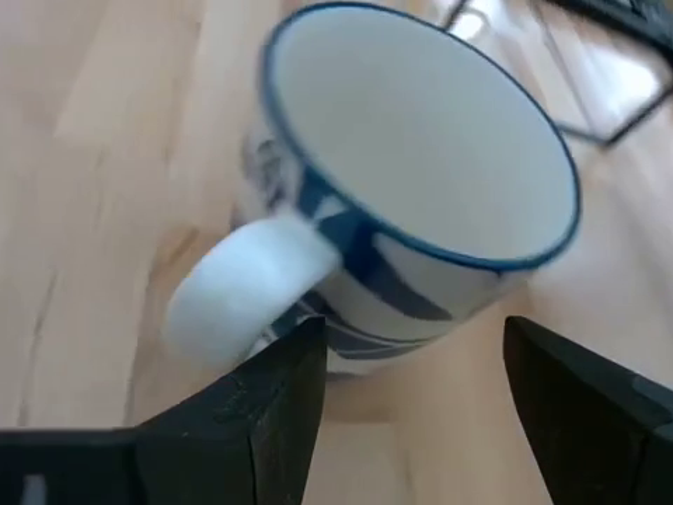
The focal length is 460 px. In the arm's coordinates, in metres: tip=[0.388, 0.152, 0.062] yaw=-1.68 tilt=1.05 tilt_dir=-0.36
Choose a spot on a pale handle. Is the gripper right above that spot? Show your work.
Pale handle: at (255, 274)
Spot straight below the gripper: (422, 334)
Offset right in the image ≈ -0.041 m
Offset up in the image ≈ 0.000 m
Image right, in the arm's axes = (cos(yaw), sin(yaw)) = (cos(-1.68), sin(-1.68)) = (-0.109, -0.994)
Image up, in the arm's axes = (-sin(yaw), cos(yaw)) = (0.994, -0.109)
Move = offset right × image right + offset up × image up = -0.041 × (-0.109, -0.994) + 0.000 × (0.994, -0.109) = (0.004, 0.041) m
Target = tip + move = (0.388, 0.152) + (0.004, 0.041) = (0.392, 0.193) m
Length of the move = √(0.004² + 0.041²) = 0.041 m
Lined up (within 0.02 m)? 0.041 ≥ 0.02, so no
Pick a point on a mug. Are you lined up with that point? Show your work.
Mug: at (396, 264)
Spot straight below the gripper: (422, 334)
Offset right in the image ≈ -0.015 m
Offset up in the image ≈ 0.004 m
Image right, in the arm's axes = (cos(yaw), sin(yaw)) = (cos(-1.68), sin(-1.68)) = (-0.109, -0.994)
Image up, in the arm's axes = (-sin(yaw), cos(yaw)) = (0.994, -0.109)
Move = offset right × image right + offset up × image up = -0.015 × (-0.109, -0.994) + 0.004 × (0.994, -0.109) = (0.006, 0.014) m
Target = tip + move = (0.388, 0.152) + (0.006, 0.014) = (0.394, 0.166) m
Length of the move = √(0.006² + 0.014²) = 0.015 m
Lined up (within 0.02 m)? 0.015 < 0.02, so yes
